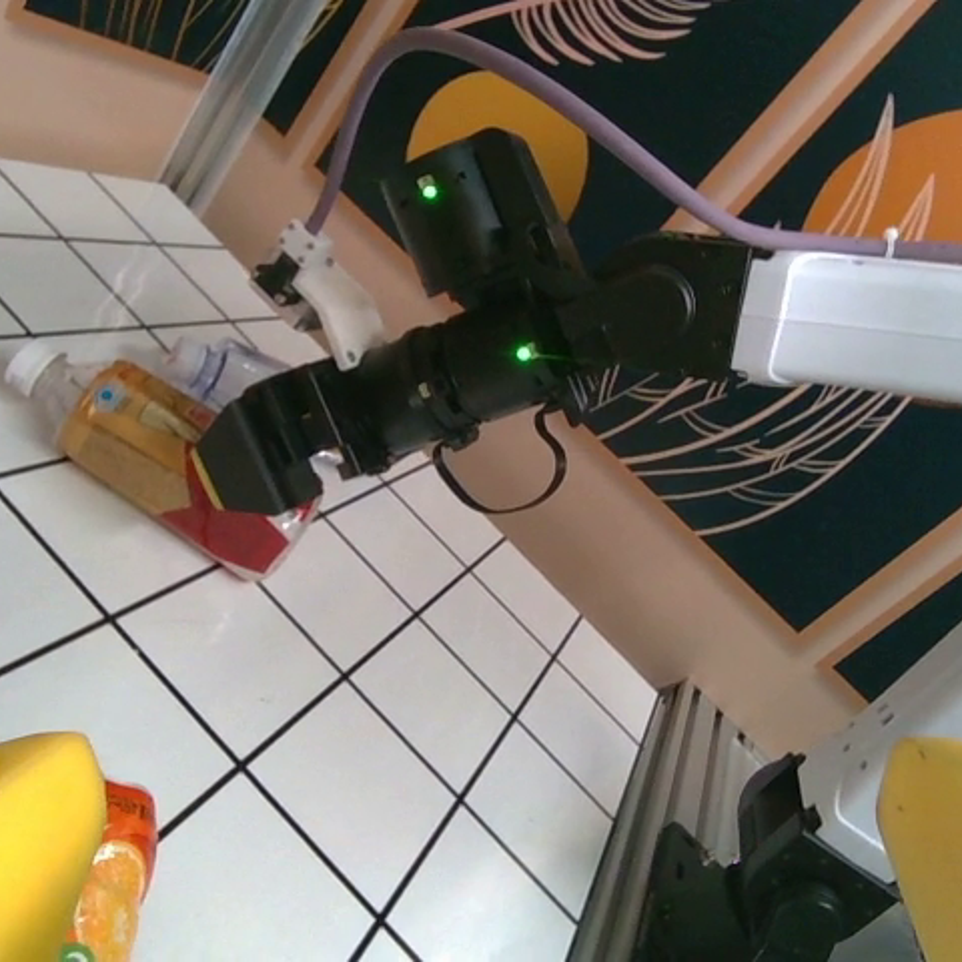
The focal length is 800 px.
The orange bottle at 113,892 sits 22.4 centimeters from the gripper's fingertips.
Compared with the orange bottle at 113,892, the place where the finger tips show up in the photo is higher.
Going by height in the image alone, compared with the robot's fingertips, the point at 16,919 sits lower.
